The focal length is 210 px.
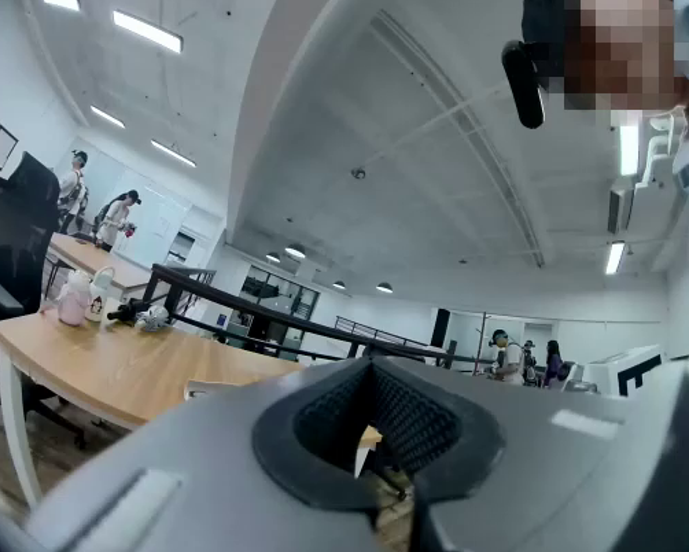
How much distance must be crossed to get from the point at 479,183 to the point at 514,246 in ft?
6.74

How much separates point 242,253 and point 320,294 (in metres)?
2.83

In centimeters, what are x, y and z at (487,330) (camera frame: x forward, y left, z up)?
(459.9, -369.6, -150.6)

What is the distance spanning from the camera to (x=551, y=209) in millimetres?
2230

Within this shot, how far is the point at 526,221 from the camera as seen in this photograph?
2.62 m

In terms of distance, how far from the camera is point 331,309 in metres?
6.60

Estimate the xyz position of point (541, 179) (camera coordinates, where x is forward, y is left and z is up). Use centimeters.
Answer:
(188.9, -266.7, 129.2)

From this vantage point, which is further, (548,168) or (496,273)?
(496,273)

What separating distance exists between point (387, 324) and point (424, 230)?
3.04 meters

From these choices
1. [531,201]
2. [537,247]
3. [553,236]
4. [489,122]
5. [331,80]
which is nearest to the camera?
[489,122]

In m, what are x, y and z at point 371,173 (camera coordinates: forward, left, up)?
(3.238, -0.429, 1.743)

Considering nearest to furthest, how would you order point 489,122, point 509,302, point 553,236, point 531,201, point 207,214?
point 489,122, point 531,201, point 553,236, point 509,302, point 207,214

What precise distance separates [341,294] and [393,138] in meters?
5.03

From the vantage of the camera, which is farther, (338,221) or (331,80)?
(338,221)

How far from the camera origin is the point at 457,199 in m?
3.04

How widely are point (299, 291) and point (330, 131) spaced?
4773 mm

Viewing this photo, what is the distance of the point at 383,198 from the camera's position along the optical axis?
3.72 metres

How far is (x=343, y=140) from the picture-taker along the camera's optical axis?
2770mm

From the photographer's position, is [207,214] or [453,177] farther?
[207,214]

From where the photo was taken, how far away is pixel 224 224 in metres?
4.90

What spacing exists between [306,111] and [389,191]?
191.6 centimetres

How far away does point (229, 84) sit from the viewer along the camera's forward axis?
2.26 meters

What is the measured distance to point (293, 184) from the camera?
13.783 ft
